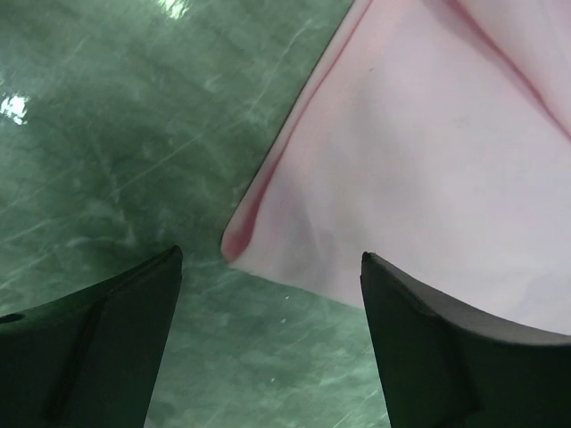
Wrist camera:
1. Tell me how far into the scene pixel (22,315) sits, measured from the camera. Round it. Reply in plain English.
8cm from the camera.
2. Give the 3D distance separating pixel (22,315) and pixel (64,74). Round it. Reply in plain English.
About 8cm, straight-line.
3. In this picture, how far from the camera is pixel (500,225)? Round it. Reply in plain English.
I'd say 23cm.
